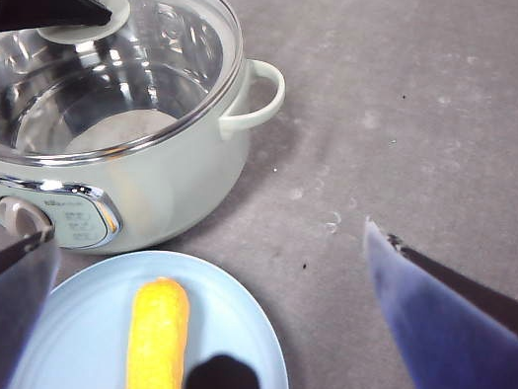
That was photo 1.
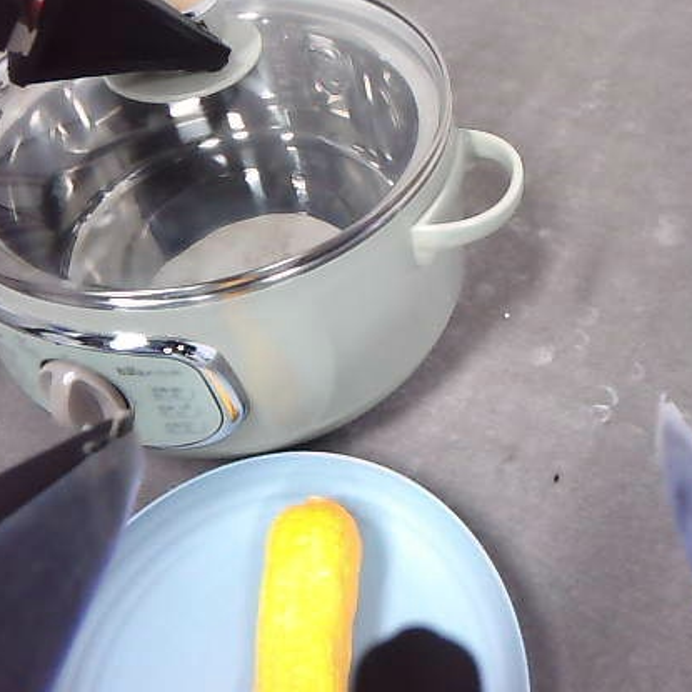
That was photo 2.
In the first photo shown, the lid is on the left.
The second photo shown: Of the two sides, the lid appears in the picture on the left.
